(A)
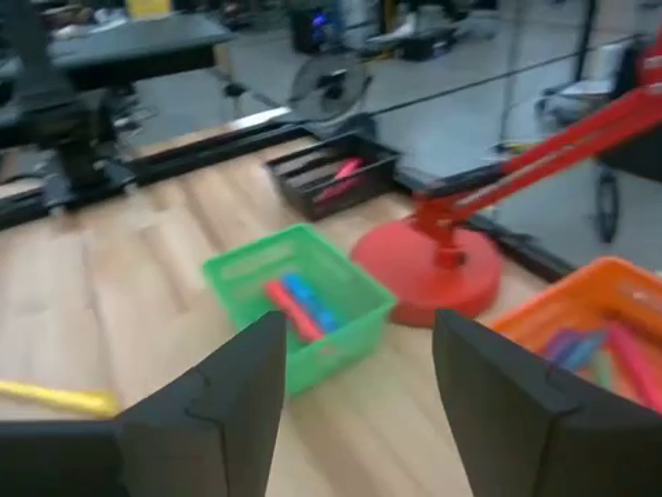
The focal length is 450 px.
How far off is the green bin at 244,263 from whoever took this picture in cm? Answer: Approx. 43.2 centimetres
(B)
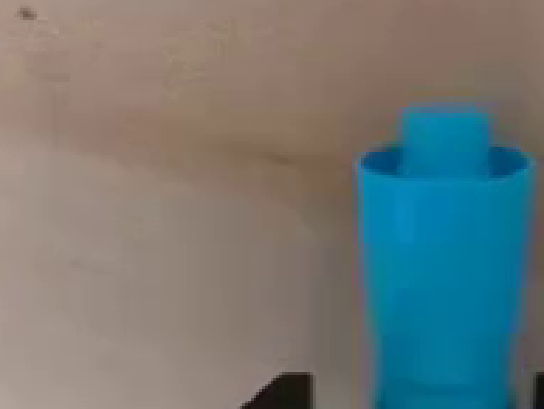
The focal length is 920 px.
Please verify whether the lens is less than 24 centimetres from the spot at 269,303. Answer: Yes
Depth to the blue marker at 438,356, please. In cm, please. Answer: Approx. 9.7 centimetres
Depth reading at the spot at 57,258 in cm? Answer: Approx. 12.4 centimetres
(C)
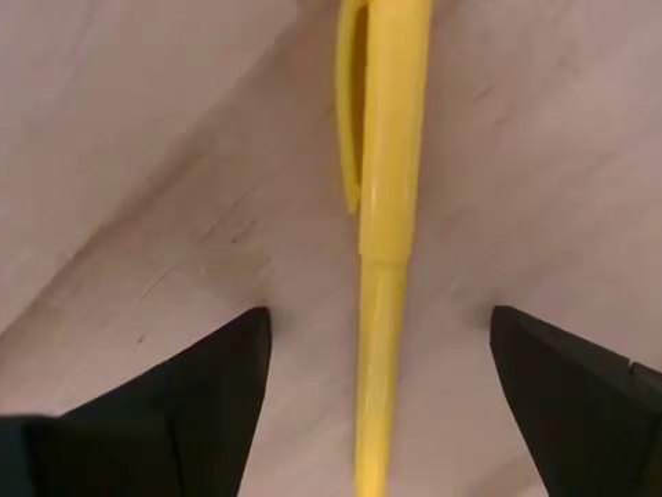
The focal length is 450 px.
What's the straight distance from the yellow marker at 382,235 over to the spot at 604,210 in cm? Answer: Approx. 5.6 centimetres
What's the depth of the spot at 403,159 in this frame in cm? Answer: Approx. 8.7 centimetres
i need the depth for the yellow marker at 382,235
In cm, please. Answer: Approx. 9.3 centimetres
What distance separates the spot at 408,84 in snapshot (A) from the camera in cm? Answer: Approx. 408.3 centimetres
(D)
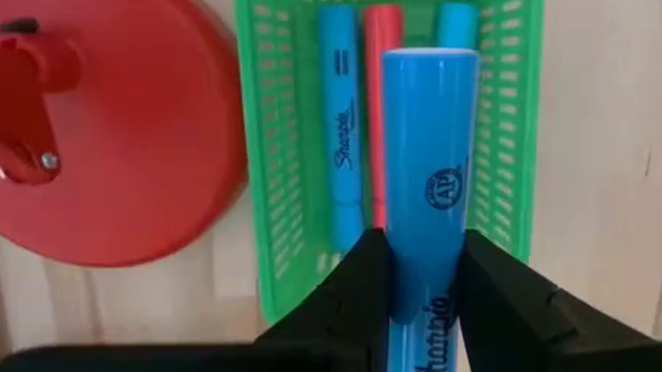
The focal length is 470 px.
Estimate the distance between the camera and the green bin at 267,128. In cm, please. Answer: Approx. 19.3 centimetres
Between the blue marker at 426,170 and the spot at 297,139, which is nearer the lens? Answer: The blue marker at 426,170
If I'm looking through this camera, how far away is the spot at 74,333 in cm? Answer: Approx. 27.8 centimetres
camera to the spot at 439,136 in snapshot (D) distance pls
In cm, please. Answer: Approx. 8.3 centimetres
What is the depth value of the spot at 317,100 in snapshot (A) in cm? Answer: Approx. 312.4 centimetres
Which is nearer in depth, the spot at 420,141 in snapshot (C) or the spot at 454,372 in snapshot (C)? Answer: The spot at 420,141 in snapshot (C)
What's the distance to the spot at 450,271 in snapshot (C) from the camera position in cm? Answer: Approx. 10.8 centimetres
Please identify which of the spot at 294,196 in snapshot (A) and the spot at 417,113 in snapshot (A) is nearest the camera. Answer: The spot at 294,196 in snapshot (A)
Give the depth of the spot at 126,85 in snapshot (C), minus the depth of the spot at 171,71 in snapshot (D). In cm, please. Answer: -12.1 centimetres
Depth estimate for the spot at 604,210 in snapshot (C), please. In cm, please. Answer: Approx. 10.3 centimetres
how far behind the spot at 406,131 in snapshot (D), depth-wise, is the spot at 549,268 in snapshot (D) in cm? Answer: Approx. 16.5 centimetres
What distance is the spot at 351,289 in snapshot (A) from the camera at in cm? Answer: Approx. 39.6 centimetres
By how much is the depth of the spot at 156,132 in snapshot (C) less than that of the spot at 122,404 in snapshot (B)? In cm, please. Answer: 3.6 centimetres
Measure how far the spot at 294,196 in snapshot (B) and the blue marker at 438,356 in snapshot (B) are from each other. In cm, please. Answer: Approx. 3.0 centimetres
